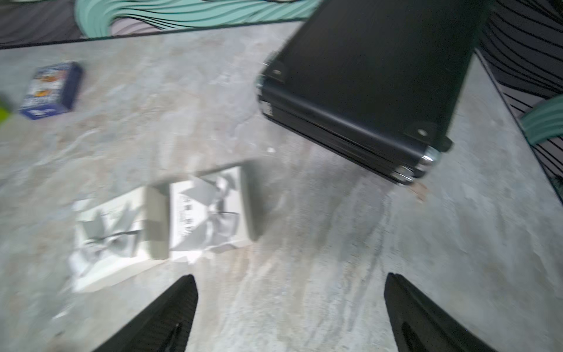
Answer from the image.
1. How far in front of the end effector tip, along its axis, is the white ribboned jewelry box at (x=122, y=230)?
81 millimeters
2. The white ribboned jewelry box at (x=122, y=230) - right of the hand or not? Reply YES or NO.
NO
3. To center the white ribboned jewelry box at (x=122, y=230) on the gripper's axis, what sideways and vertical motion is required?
left by 157 millimeters, then down by 40 millimeters
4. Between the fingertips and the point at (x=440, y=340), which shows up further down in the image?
the point at (x=440, y=340)
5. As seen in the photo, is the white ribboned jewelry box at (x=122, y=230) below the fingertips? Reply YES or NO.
NO
